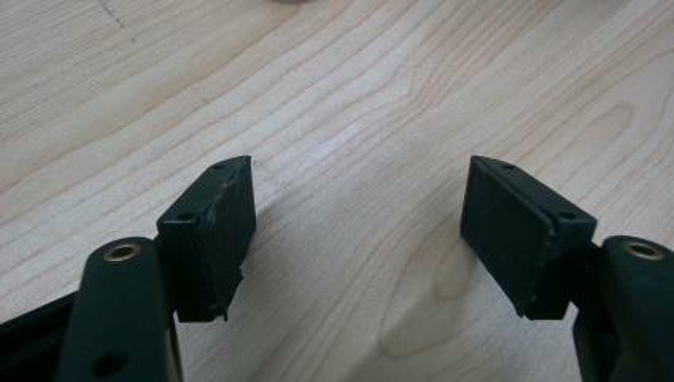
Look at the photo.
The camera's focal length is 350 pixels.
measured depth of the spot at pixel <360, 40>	13.9cm
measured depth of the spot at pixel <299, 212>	10.7cm
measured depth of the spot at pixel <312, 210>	10.7cm
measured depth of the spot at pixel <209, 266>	6.7cm
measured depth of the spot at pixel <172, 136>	11.8cm
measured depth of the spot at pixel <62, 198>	10.8cm
